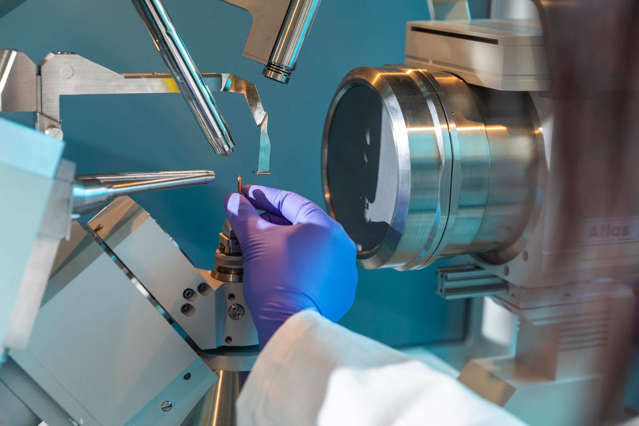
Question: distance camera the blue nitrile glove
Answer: 23.1 inches.

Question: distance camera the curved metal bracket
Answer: 25.8 inches.

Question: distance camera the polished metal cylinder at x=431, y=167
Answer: 25.8 inches.

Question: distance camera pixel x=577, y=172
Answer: 12.1 inches.

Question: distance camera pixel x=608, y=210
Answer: 12.1 inches.

